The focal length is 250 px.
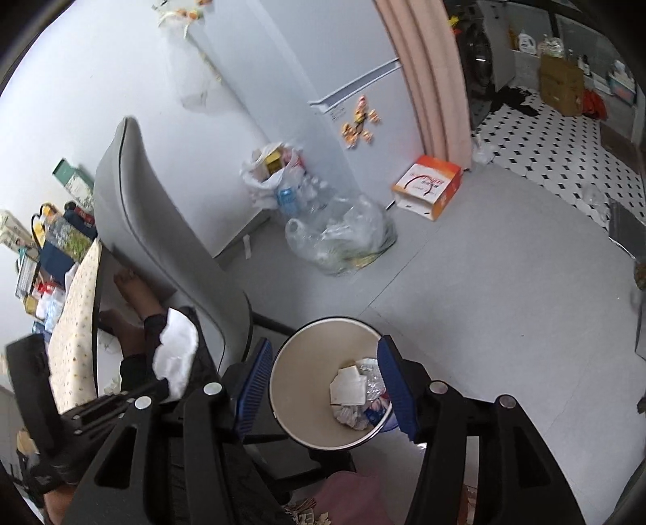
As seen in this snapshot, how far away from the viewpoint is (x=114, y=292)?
1.844 feet

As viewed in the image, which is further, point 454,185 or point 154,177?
point 454,185

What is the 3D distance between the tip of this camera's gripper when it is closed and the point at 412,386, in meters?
0.058

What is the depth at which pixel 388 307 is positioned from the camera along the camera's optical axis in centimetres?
84.5

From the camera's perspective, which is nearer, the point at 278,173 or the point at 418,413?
the point at 418,413

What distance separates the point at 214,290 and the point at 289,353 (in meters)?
0.191

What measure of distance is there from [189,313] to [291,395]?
32.5cm

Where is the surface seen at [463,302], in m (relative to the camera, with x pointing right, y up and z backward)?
(0.471, -0.086, -0.735)

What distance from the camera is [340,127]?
675 mm

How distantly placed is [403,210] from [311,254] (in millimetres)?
458

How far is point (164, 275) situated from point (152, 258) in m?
0.039

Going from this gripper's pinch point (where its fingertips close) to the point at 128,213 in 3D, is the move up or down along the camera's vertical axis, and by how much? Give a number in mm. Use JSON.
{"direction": "up", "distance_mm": 130}

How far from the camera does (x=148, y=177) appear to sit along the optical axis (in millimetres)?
318

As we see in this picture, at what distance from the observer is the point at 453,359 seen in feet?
2.186

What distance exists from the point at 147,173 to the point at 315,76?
522mm

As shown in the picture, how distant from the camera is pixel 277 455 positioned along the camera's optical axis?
2.347 feet

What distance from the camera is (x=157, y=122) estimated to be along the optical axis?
0.719 m

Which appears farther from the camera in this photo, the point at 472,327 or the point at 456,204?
the point at 456,204

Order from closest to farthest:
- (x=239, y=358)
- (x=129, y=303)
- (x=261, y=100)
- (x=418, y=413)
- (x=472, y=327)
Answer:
(x=418, y=413) → (x=239, y=358) → (x=129, y=303) → (x=472, y=327) → (x=261, y=100)

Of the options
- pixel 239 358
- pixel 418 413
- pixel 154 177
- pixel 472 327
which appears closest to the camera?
pixel 418 413

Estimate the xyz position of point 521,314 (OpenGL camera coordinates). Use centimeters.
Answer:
(65.1, -12.3, -61.9)

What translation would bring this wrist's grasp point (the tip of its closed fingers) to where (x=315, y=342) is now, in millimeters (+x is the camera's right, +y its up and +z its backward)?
(-17, -98, -366)

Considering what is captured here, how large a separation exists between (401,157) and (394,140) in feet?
0.307

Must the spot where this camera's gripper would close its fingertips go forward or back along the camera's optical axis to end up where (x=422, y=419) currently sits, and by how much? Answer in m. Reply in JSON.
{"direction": "back", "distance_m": 0.063}

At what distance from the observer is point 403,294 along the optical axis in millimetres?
844

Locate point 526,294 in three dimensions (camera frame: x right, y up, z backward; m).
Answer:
(0.693, -0.059, -0.636)

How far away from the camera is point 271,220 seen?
52.86 inches
